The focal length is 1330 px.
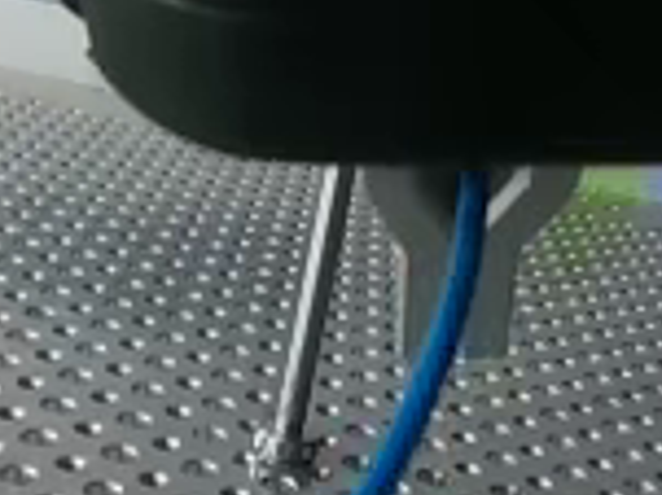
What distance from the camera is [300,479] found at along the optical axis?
0.334 m

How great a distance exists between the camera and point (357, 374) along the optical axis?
0.409 meters

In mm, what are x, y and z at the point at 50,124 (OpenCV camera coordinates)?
(-129, -56, 616)

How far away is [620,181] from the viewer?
0.736 m

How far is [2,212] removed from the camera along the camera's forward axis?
1.590ft

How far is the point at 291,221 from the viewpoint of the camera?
55.1 centimetres

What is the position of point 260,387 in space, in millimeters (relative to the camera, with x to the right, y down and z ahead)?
(-20, 40, 382)

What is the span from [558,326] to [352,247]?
9.3cm

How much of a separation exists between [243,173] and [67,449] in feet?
0.960

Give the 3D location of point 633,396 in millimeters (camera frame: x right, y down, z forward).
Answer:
(100, 49, 439)

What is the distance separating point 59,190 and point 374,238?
0.129 metres

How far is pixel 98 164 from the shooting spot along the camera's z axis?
1.882ft

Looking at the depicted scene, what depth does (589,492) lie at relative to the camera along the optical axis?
0.360 metres

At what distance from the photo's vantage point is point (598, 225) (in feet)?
2.125

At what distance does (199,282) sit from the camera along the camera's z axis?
45.4 centimetres
